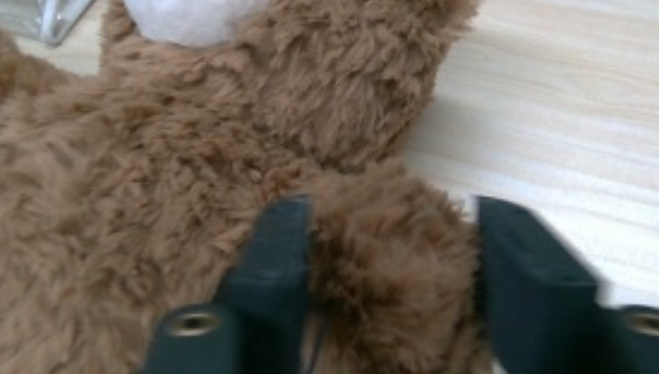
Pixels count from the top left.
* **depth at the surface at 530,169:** 9 inches
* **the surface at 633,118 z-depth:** 9 inches
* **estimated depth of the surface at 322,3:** 7 inches
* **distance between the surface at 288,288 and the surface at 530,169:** 7 inches
